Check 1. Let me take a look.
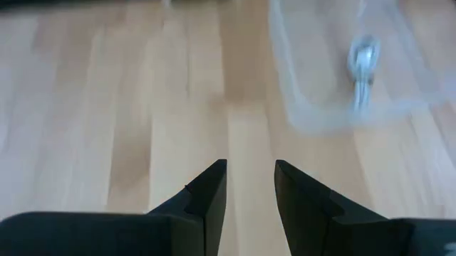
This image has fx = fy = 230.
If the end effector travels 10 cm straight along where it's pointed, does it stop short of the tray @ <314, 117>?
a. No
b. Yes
b
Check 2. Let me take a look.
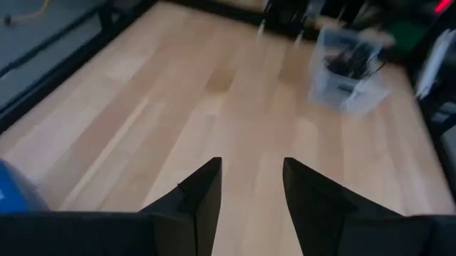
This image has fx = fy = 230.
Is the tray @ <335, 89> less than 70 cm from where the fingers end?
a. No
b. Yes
b
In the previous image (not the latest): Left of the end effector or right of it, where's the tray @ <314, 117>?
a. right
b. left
a
